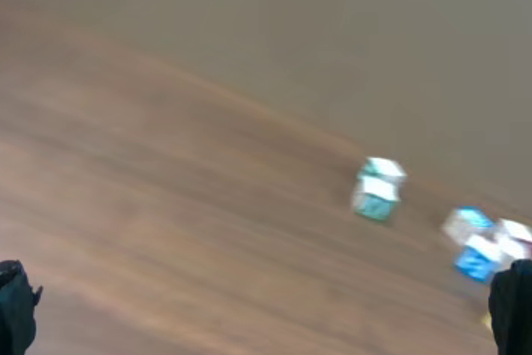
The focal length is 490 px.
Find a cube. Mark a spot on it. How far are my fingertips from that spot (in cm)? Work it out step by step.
Where the fingertips would meet: pixel (264, 286), depth ≈ 9.5 cm
Cube: pixel (468, 223), depth ≈ 52.7 cm
Forward = object depth − fingertip depth = 52.7 − 9.5 = 43.2 cm
Right of the fingertips ≈ 21.6 cm
Down from the fingertips ≈ 8.5 cm
Distance = √(forward² + right² + down²) = √(43.2² + 21.6² + 8.5²) = 49.0 cm
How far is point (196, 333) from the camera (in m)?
0.305
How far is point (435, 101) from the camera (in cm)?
62.0
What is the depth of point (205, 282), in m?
0.344
